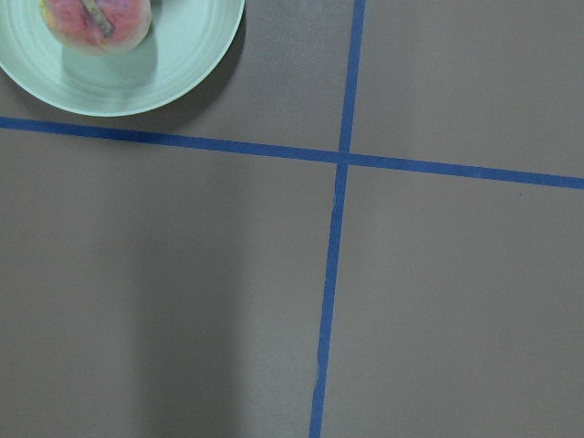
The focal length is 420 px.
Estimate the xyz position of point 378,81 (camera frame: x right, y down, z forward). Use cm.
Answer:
(7.8, -12.3, 38.0)

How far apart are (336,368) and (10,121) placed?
0.362 metres

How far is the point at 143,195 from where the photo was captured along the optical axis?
37.3 centimetres

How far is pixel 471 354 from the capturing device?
0.380 meters

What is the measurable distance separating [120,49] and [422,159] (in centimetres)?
26.8

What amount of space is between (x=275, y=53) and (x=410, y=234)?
0.666ft

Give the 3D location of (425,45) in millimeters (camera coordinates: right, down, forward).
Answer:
(121, -157, 382)

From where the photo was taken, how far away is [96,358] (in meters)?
0.370

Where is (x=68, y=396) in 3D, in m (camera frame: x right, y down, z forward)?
(-0.197, 0.158, 0.369)

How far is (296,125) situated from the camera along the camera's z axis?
0.378m

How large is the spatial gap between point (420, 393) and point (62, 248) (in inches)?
13.52

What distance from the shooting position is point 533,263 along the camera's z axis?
38.2 cm

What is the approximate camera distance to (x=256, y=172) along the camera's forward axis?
14.82 inches

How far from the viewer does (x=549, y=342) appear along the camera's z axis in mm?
382

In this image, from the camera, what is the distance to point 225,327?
14.72 inches

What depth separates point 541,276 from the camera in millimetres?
382

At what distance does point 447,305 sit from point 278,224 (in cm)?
16.9

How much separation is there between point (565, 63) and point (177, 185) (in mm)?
371
